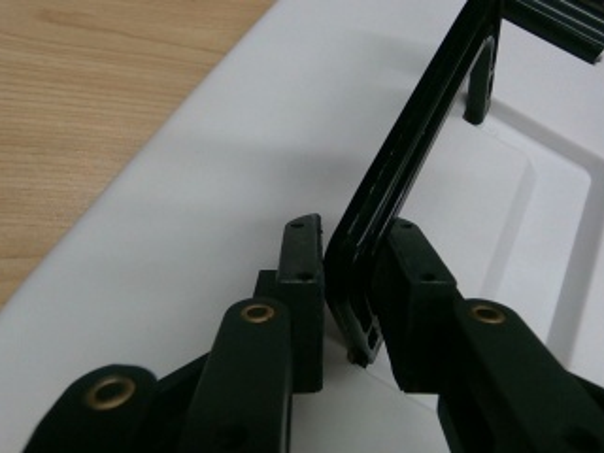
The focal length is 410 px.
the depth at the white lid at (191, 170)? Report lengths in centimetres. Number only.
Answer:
15.3
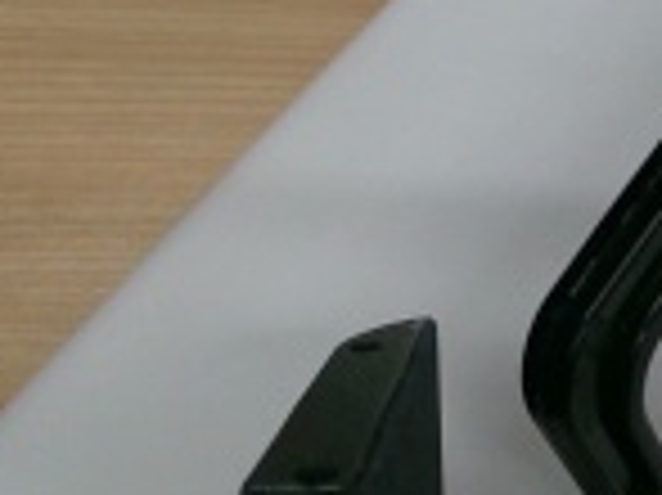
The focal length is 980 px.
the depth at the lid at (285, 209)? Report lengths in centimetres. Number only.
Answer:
15.3
